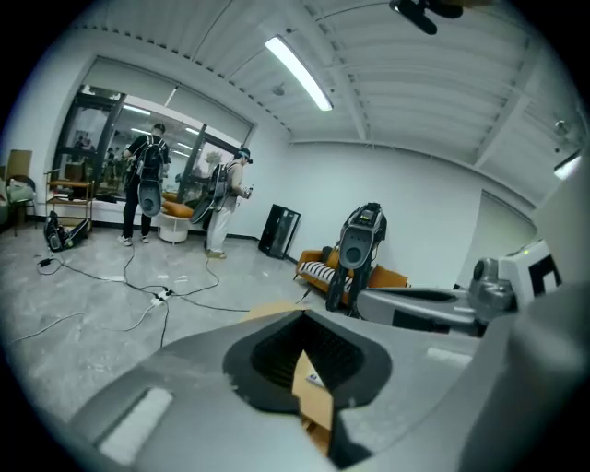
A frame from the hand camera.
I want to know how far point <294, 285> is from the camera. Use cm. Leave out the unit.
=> 198.0
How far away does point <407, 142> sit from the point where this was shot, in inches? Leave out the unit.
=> 64.0
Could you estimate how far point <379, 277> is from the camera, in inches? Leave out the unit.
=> 70.0
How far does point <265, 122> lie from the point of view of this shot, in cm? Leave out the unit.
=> 234.9
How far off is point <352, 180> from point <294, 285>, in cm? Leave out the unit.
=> 199.5
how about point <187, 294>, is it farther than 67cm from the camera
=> Yes
